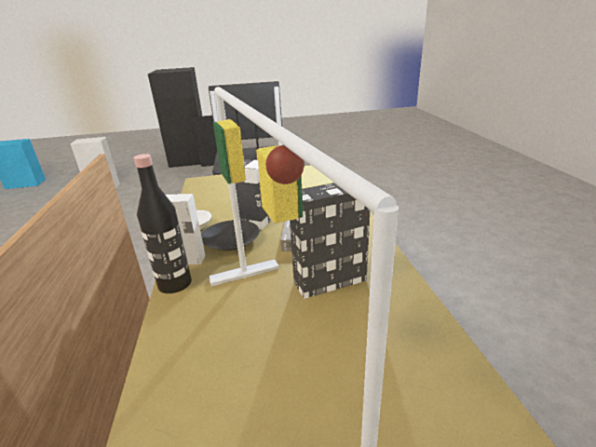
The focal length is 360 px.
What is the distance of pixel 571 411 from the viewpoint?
3.822 ft

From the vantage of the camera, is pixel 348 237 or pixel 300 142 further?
pixel 348 237

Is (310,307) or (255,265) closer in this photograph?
(310,307)

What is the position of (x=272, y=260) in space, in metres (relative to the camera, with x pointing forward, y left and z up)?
(0.878, 0.062, -0.089)

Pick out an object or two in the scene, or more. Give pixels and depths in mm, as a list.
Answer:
- plate [226, 235]: 1014 mm
- sponge [230, 151]: 566 mm
- bottle [161, 232]: 733 mm
- ball [284, 165]: 352 mm

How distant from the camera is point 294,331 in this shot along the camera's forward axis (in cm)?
68.6

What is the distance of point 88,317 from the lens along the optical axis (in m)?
1.075

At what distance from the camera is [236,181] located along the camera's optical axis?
0.591 m

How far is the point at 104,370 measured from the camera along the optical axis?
3.746 feet

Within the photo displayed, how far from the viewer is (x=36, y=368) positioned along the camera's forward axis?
0.810 m

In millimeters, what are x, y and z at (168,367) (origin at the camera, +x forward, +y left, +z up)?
(625, 223, -247)

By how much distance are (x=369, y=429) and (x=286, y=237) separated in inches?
25.63

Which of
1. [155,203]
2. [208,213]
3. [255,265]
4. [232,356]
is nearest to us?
[232,356]

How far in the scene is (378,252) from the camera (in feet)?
0.713

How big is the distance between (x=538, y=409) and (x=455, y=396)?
892 millimetres

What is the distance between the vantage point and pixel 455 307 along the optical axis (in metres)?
1.609

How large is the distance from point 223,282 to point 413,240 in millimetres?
1547

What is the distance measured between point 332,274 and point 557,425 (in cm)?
96.6
